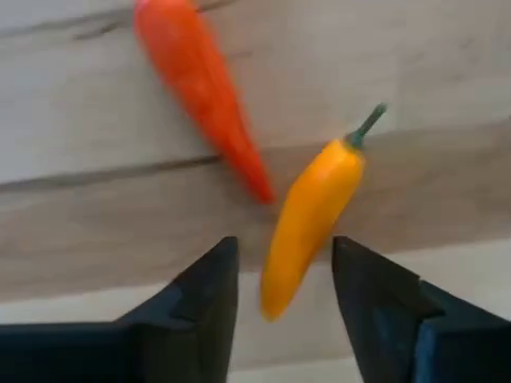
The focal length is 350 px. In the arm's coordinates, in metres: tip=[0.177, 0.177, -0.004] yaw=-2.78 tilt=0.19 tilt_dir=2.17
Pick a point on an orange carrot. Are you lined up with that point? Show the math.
Orange carrot: at (202, 79)
Where the gripper would land: (293, 252)
Error right in the picture ≈ -0.023 m
Error up in the picture ≈ 0.054 m
Picture right, in the arm's axes = (cos(yaw), sin(yaw)) = (cos(-2.78), sin(-2.78)) = (-0.935, -0.354)
Picture up, in the arm's axes = (-sin(yaw), cos(yaw)) = (0.354, -0.935)
Move = error right * picture right + error up * picture up = -0.023 * (-0.935, -0.354) + 0.054 * (0.354, -0.935) = (0.041, -0.042) m
New position = tip + move = (0.177, 0.177) + (0.041, -0.042) = (0.218, 0.135) m
Length of the move = sqrt(0.041^2 + (-0.042)^2) = 0.059 m
Lined up (within 0.02 m)? 0.059 >= 0.02, so no
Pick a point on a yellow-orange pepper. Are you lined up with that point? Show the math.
Yellow-orange pepper: at (309, 217)
Where the gripper would land: (293, 252)
Error right in the picture ≈ 0.002 m
Error up in the picture ≈ 0.020 m
Picture right, in the arm's axes = (cos(yaw), sin(yaw)) = (cos(-2.78), sin(-2.78)) = (-0.935, -0.354)
Picture up, in the arm's axes = (-sin(yaw), cos(yaw)) = (0.354, -0.935)
Move = error right * picture right + error up * picture up = 0.002 * (-0.935, -0.354) + 0.020 * (0.354, -0.935) = (0.005, -0.019) m
New position = tip + move = (0.177, 0.177) + (0.005, -0.019) = (0.182, 0.158) m
Length of the move = sqrt(0.005^2 + (-0.019)^2) = 0.01965 m
Lined up (within 0.02 m)? 0.01965 < 0.02, so yes
